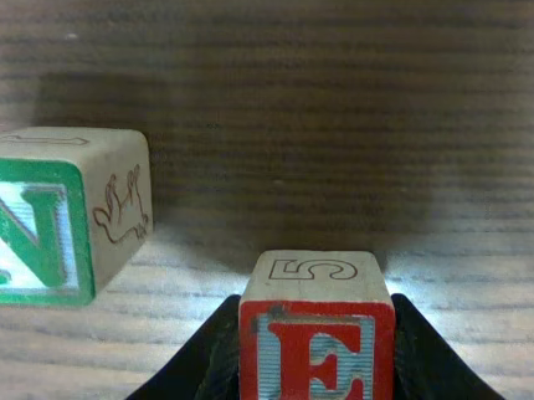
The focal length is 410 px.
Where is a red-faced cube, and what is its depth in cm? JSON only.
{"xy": [318, 318], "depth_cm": 7.3}
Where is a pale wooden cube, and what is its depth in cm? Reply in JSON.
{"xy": [36, 193], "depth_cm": 7.0}
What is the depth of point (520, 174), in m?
0.100
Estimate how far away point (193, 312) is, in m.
0.112
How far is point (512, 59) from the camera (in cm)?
9.2
